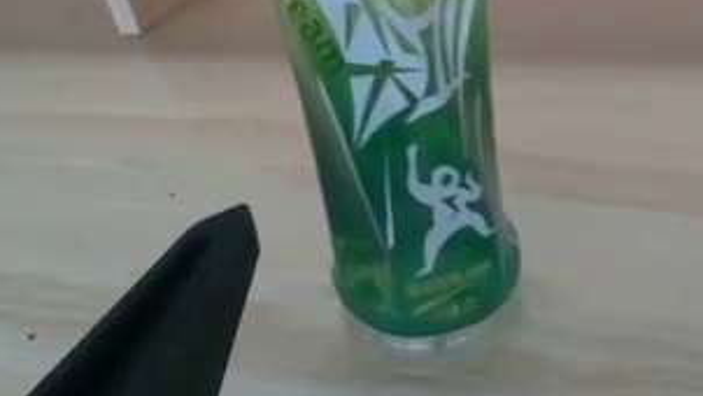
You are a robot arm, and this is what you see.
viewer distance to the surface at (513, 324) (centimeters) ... 28.9
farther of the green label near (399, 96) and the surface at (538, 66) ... surface at (538, 66)
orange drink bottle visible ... no
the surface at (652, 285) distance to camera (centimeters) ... 28.9
